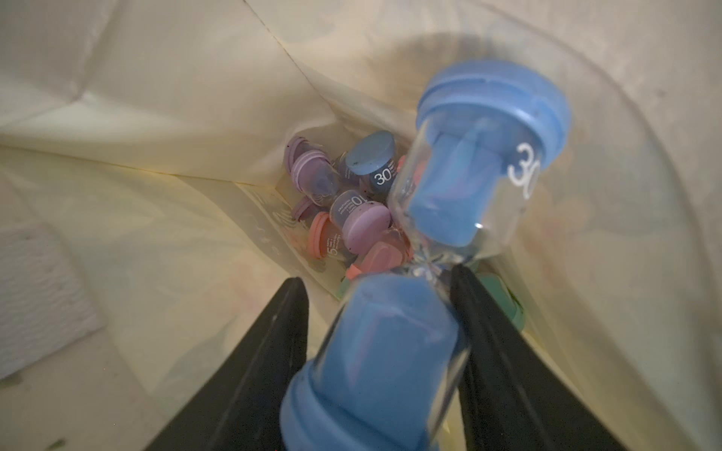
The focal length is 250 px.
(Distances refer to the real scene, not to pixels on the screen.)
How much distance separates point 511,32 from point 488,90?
15 mm

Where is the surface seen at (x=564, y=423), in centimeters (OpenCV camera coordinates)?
(3.9, 3.7, 4.8)

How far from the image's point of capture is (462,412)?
0.254 ft

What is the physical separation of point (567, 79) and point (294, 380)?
0.342ft

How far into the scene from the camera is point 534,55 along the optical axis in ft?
0.21

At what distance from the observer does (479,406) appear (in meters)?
0.07

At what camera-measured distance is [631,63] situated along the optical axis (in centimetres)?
5.5

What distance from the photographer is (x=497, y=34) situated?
0.217 feet

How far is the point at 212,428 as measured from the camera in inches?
1.95

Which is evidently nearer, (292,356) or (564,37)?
(564,37)

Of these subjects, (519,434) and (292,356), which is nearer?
(519,434)

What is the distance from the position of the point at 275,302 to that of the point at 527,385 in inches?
2.67

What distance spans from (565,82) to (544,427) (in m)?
0.07

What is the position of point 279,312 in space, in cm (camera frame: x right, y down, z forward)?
(-2.4, 2.6, 7.5)

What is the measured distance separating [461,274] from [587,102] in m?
0.05

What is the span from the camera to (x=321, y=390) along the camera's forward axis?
0.215 feet

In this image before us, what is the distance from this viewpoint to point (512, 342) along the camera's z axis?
6.3 cm

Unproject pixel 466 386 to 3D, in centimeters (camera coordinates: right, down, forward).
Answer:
(3.1, 4.7, 7.5)

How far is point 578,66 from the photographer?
0.06 m

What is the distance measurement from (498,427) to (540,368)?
1.7 centimetres
